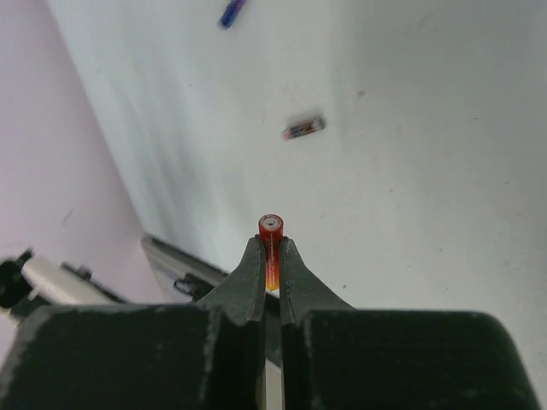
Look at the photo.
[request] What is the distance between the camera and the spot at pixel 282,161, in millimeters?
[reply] 317 mm
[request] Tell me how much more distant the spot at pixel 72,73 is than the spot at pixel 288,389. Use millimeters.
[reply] 577 mm
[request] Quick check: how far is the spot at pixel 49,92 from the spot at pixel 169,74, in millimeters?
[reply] 388 mm
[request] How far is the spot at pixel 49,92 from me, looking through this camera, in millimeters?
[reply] 624 mm
